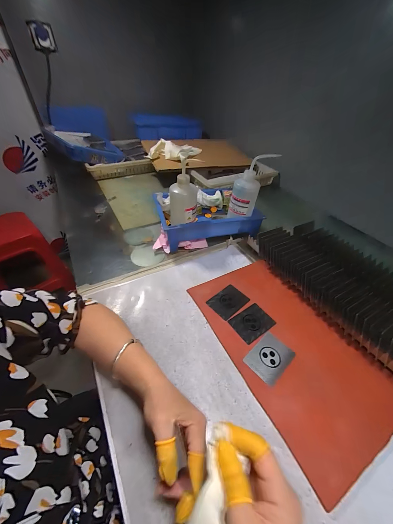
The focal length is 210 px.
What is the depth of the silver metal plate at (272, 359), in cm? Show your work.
Opposite edges: (282, 342), (256, 374)
True span: about 7.6 cm
Apparent span = sqrt((282 - 256)^2 + (374 - 342)^2) = 41 px
Depth = focal length * true span / apparent span = 210 * 7.6 / 41 = 38.9 cm
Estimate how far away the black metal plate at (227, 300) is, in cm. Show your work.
Opposite edges: (214, 312), (239, 291)
True span: about 7.3 cm
Apparent span = sqrt((239 - 214)^2 + (312 - 291)^2) = 33 px
Depth = focal length * true span / apparent span = 210 * 7.3 / 33 = 46.5 cm
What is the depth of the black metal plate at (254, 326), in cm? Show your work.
Opposite edges: (237, 333), (265, 311)
True span: about 7.4 cm
Apparent span = sqrt((265 - 237)^2 + (333 - 311)^2) = 36 px
Depth = focal length * true span / apparent span = 210 * 7.4 / 36 = 43.2 cm
